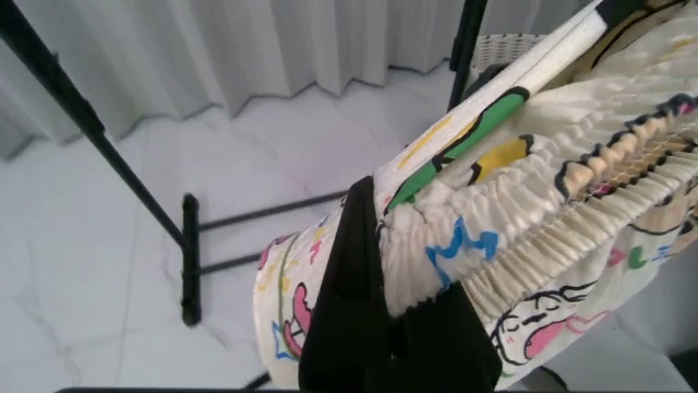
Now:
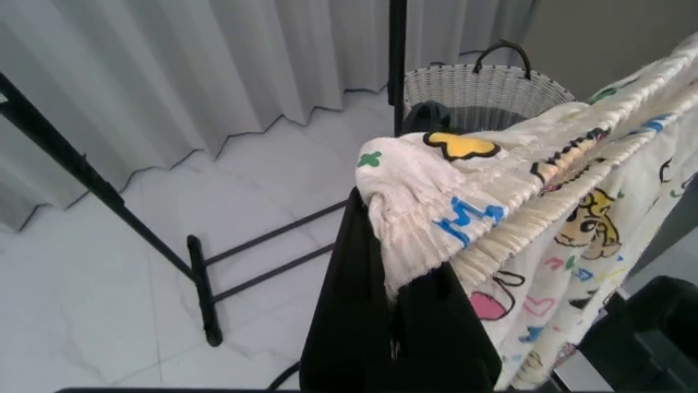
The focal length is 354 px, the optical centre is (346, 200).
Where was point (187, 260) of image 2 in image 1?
[177, 221]
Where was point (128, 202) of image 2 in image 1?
[129, 148]
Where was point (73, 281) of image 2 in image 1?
[51, 223]
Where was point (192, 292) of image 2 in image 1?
[177, 258]
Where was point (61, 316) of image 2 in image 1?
[28, 259]
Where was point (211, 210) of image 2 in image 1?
[217, 171]
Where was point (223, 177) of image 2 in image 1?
[237, 138]
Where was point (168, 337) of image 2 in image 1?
[140, 306]
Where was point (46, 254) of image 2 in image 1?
[29, 189]
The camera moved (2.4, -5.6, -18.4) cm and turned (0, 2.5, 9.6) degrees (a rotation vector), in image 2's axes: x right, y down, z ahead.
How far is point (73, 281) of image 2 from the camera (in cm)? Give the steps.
Match in image 1: (51, 223)
Lens distortion: small
Corrected for the turn = (51, 223) rotated by (0, -2.5, -9.6) degrees = (32, 276)
Parallax in x = 32 − 73 = -41 px
Pixels from centre = 32 − 346 = -314 px
Depth = (focal length × move right − pixels from centre × move ahead) ÷ parallax = (354 × 2.4 − (-314) × (-18.4)) ÷ (-41) = (849.6 − 5777.6) ÷ (-41) = -4928 ÷ (-41) = 120.2 cm
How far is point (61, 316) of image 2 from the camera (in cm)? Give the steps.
Match in image 1: (28, 259)
Lens distortion: small
Corrected for the turn = (28, 259) rotated by (0, -2.5, -9.6) degrees = (14, 317)
Parallax in x = 14 − 61 = -47 px
Pixels from centre = 14 − 346 = -332 px
Depth = (focal length × move right − pixels from centre × move ahead) ÷ parallax = (354 × 2.4 − (-332) × (-18.4)) ÷ (-47) = (849.6 − 6108.8) ÷ (-47) = -5259.2 ÷ (-47) = 111.9 cm
